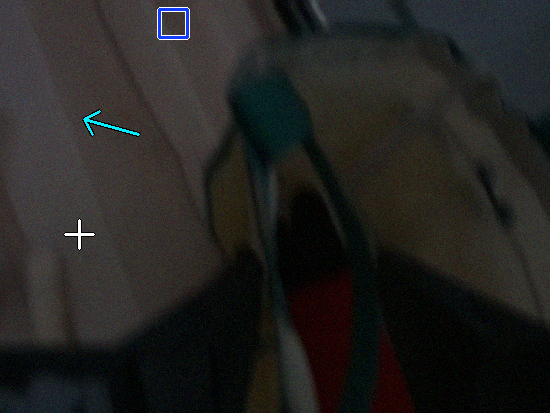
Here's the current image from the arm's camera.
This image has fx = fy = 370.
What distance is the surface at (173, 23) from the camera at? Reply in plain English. Looking through the camera, the surface at (173, 23) is about 11.6 in away.
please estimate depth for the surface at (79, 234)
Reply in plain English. From where the picture was taken, the surface at (79, 234) is about 9.0 in away.
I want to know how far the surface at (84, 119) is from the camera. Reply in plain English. Looking through the camera, the surface at (84, 119) is about 10.0 in away.
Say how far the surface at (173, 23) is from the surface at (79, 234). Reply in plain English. The distance from the surface at (173, 23) to the surface at (79, 234) is 7.0 in.
